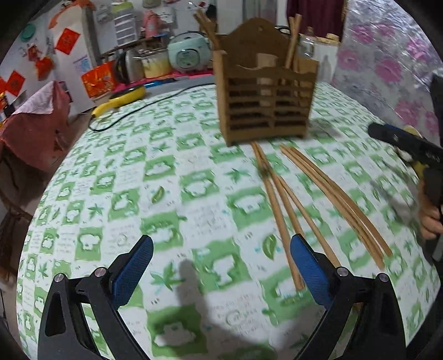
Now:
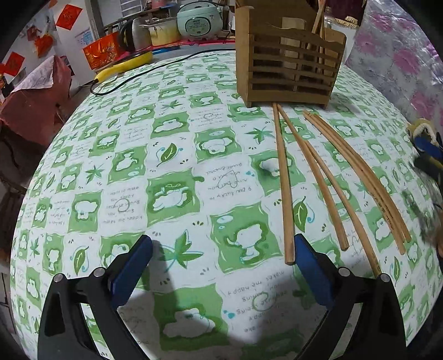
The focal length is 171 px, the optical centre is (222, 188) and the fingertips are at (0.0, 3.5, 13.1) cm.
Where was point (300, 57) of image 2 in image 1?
[274, 94]
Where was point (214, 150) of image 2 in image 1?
[196, 192]
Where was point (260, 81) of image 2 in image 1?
[238, 122]
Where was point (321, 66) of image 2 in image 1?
[296, 98]
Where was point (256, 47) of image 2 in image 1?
[231, 91]
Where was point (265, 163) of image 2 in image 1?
[239, 201]
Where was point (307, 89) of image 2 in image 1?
[284, 122]
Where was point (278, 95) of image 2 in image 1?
[256, 132]
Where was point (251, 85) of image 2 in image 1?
[229, 127]
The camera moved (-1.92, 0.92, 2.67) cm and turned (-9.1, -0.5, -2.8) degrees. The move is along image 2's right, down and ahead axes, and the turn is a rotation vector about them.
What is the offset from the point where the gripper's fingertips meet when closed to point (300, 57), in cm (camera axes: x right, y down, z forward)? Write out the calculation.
Match in image 1: (274, 94)
Lens distortion: too large to triangulate
Depth ≈ 14.8 cm
Right of the camera ≈ 9.7 cm
Down from the camera ≈ -16.3 cm
From the fingertips = (right, down, depth) - fingertips = (9.7, -16.3, 14.8) - (0.0, 3.5, 13.1) = (9.7, -19.8, 1.7) cm
If I closed now, would that point be between the fingertips? no
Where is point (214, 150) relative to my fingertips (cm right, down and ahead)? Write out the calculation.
Match in image 1: (196, 192)
Lens distortion: small
Corrected for the turn = (196, 192) rotated by (9.1, 0.5, 2.8) degrees = (198, 163)
Parallax in x = 198 - 214 = -16 px
Pixels from centre = 198 - 222 = -24 px
Depth = (focal length × move right - pixels from centre × move ahead) / parallax = (171 × (-1.92) - (-24) × 2.67) / (-16) = (-328.32 - (-64.08)) / (-16) = -264.24 / (-16) = 16.5 cm
Right of the camera ≈ -0.7 cm
Down from the camera ≈ -3.8 cm
From the fingertips = (right, down, depth) - fingertips = (-0.7, -3.8, 16.5) - (0.0, 3.5, 13.1) = (-0.7, -7.3, 3.4) cm
If I closed now, would that point be between the fingertips? no
